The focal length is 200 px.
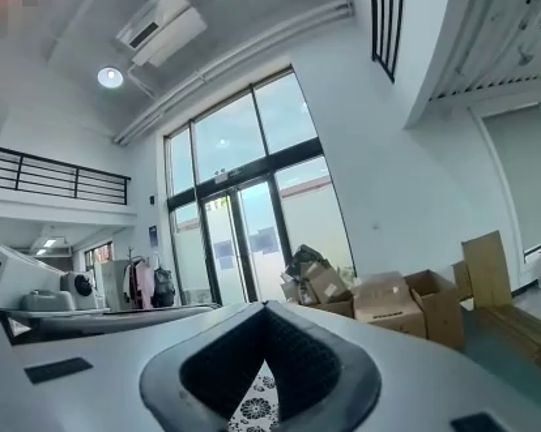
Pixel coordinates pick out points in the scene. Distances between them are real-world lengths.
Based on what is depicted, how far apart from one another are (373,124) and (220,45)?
3.611 metres

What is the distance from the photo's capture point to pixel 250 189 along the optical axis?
132.33 inches

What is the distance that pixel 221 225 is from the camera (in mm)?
3531

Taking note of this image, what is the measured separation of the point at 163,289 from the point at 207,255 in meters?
0.974

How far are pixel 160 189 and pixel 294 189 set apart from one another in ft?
9.516

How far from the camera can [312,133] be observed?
3.007 meters

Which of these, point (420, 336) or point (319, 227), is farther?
point (319, 227)

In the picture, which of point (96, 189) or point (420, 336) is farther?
point (96, 189)

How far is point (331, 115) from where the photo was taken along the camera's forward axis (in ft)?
8.907

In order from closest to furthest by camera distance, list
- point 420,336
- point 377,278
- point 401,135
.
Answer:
1. point 420,336
2. point 377,278
3. point 401,135

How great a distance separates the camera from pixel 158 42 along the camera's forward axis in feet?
8.214

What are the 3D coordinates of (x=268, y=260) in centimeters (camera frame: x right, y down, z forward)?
(-3.0, 71.9, 315.1)

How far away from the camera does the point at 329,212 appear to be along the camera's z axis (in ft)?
9.313

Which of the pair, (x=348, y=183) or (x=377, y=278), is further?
(x=348, y=183)

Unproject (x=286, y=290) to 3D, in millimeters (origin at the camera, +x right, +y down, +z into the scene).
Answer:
(201, 909, 2333)

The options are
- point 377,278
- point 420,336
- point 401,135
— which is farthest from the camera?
point 401,135

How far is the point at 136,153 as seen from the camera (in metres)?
4.315

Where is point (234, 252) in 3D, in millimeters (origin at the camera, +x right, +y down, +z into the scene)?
(-624, 642, 3384)

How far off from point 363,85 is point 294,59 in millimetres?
1407

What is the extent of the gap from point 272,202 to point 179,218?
2110 mm

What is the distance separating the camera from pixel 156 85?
3801 millimetres

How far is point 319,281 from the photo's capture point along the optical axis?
6.988 feet

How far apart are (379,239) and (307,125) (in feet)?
6.810
